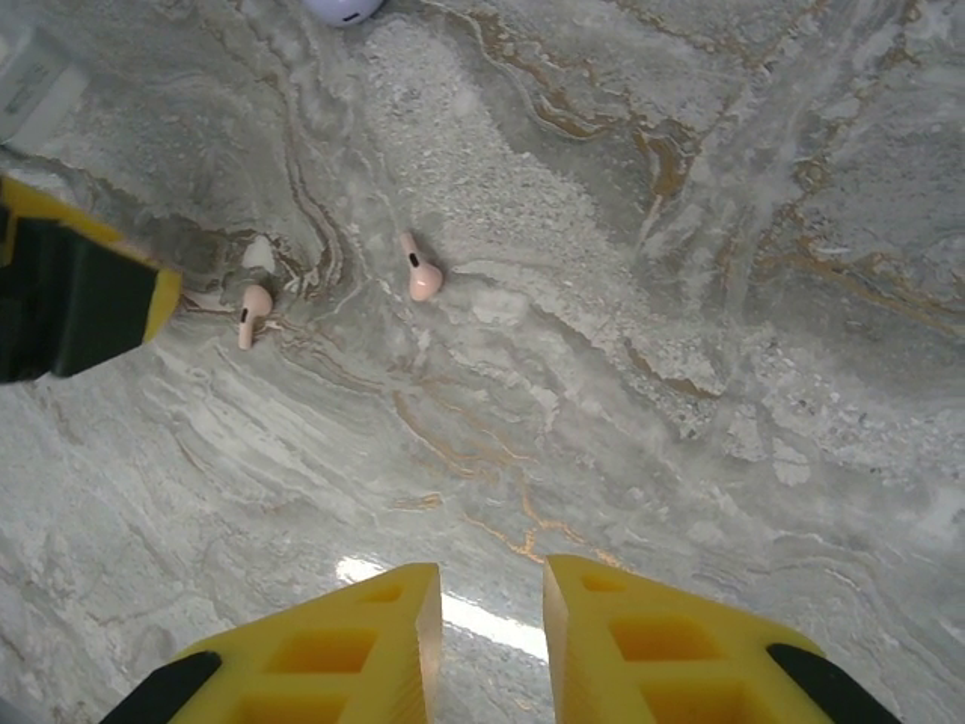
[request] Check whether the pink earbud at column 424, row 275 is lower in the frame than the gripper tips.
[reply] no
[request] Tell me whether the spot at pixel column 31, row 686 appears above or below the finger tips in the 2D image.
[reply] below
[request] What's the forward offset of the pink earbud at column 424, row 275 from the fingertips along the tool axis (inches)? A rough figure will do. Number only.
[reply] 7
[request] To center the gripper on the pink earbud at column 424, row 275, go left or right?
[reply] left
